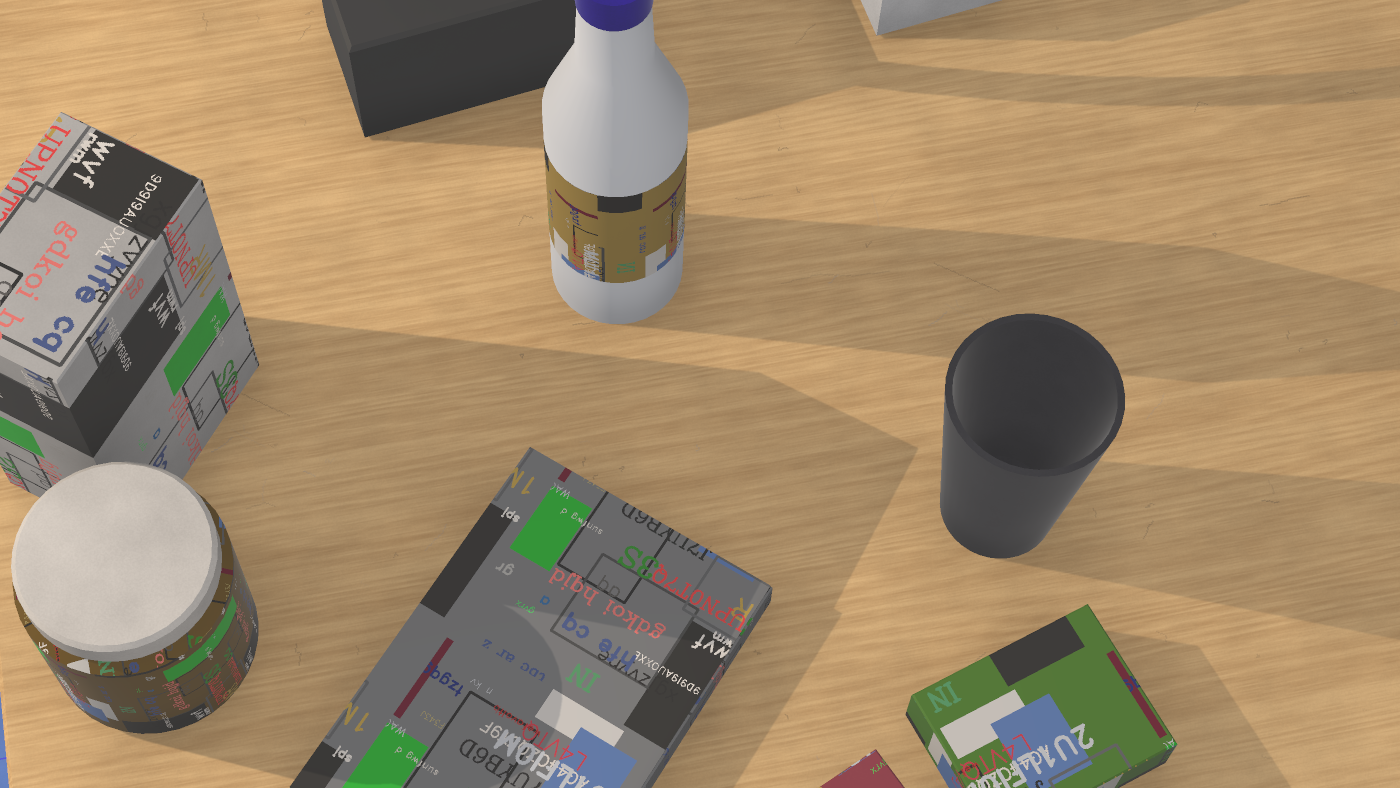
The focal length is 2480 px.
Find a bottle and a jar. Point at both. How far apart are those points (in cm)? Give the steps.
Bottle: pixel (615, 165), depth ~ 99.8 cm
Jar: pixel (134, 597), depth ~ 95.6 cm
Offset in the image plane ~ 25.1 cm
Depth offset = 99.8 - 95.6 = 4.2 cm
Straight-line distance = sqrt(offset in the image plane**2 + depth offset**2) = sqrt(25.1**2 + 4.2**2) = 25.4 cm
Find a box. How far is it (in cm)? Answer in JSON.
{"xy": [111, 312], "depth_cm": 93.9}
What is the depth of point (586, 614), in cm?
104.4
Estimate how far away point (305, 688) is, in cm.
104.6
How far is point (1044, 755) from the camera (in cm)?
101.3
